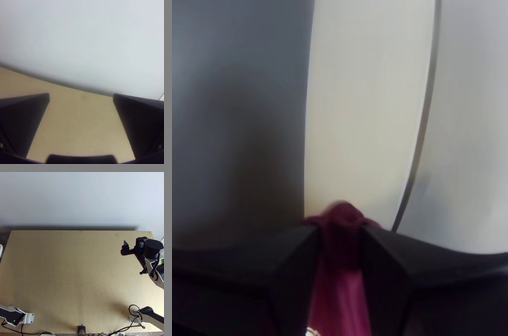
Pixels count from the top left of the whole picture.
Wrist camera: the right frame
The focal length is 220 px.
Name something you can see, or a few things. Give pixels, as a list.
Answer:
- dark red t-shirt [341,296]

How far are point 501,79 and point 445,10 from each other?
0.744ft

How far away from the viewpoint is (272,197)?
1.03m

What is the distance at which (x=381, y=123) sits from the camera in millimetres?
665

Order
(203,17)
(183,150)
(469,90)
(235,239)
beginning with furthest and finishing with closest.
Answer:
(235,239)
(183,150)
(203,17)
(469,90)

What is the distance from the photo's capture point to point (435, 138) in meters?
0.53

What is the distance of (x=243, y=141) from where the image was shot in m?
0.81

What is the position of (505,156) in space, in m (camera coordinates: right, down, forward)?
(0.370, -0.028, 0.376)

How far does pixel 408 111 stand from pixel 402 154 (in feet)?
0.43

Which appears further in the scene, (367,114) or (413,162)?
(367,114)

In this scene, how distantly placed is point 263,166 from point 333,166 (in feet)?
1.05

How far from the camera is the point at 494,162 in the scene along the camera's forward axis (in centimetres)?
40.3

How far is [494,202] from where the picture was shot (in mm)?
415

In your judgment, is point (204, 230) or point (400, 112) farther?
point (204, 230)

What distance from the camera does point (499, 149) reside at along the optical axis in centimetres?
38.5

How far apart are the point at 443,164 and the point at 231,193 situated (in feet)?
2.71

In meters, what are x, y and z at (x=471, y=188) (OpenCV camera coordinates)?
(0.329, 0.051, 0.463)

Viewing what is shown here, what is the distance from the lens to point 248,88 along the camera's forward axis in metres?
0.75
